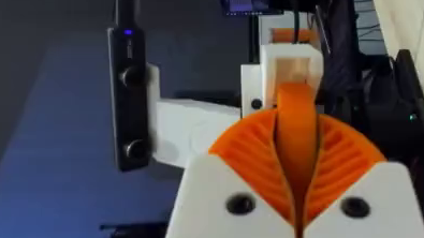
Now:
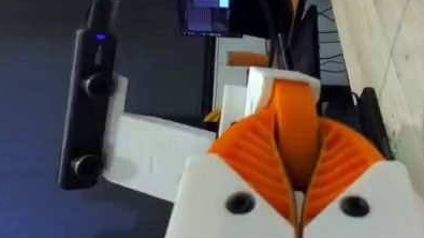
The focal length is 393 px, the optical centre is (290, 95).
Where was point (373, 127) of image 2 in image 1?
[410, 88]
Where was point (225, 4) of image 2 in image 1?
out of view
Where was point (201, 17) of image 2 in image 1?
out of view
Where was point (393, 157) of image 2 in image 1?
out of view
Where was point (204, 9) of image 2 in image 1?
out of view
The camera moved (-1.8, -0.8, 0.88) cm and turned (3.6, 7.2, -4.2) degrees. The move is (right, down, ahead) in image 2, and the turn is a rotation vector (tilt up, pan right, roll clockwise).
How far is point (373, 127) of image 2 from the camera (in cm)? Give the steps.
Match in image 1: (410, 88)
Lens distortion: small
Without the rotation = (410, 88) rotated by (-3.6, -7.2, 4.2) degrees = (357, 119)
Shift in x = 357 - 373 = -16 px
Pixels from centre = 357 - 290 = 67 px
Depth = (focal length * move right - pixels from centre * move ahead) / shift = (393 * (-1.8) - 67 * 0.88) / (-16) = (-707.4 - 58.96) / (-16) = -766.36 / (-16) = 47.9 cm
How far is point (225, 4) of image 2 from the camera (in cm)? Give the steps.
Match in image 1: out of view, so can't triangulate
Depth by eye ≈ 182.6 cm
